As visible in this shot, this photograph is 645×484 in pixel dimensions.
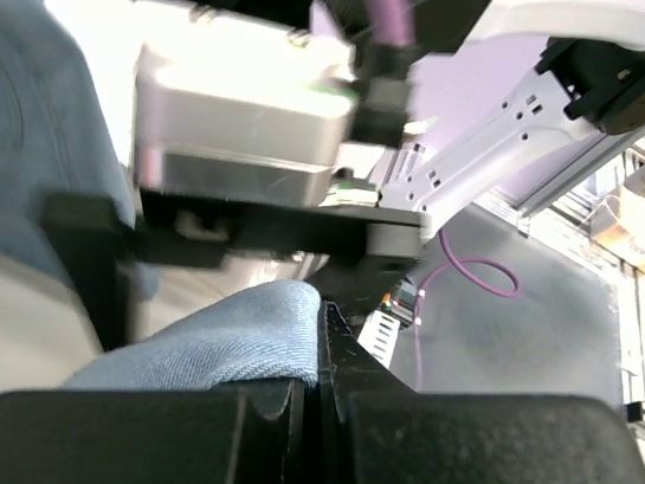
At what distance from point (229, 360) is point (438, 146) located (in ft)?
2.443

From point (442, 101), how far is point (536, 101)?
351mm

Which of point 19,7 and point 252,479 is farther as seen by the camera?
point 19,7

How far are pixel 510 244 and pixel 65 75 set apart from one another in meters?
0.679

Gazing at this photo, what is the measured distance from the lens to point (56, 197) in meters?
0.128

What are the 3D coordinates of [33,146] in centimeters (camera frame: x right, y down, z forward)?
(-19.8, -6.6, 31.5)

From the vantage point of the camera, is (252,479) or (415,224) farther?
(415,224)

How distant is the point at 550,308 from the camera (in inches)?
28.02

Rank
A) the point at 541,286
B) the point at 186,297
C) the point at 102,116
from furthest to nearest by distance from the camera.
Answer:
the point at 541,286, the point at 186,297, the point at 102,116

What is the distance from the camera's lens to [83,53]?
0.245 metres

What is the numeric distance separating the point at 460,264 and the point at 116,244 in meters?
0.615

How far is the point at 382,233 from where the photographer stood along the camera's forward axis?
0.156 meters

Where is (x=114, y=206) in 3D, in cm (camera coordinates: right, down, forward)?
(-6.1, -1.0, 13.6)

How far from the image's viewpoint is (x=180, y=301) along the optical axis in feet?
1.683

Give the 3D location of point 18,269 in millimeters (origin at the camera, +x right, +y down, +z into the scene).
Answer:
(-312, 28, 469)

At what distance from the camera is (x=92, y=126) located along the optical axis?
0.922 feet

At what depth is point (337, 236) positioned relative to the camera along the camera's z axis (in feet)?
0.547

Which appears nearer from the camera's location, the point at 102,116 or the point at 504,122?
the point at 102,116

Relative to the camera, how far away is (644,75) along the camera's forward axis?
315 millimetres

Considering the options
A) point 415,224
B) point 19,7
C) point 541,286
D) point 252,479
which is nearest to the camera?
point 252,479

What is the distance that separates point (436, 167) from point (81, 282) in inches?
14.20

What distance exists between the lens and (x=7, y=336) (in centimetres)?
43.6

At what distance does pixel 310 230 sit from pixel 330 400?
0.098 m
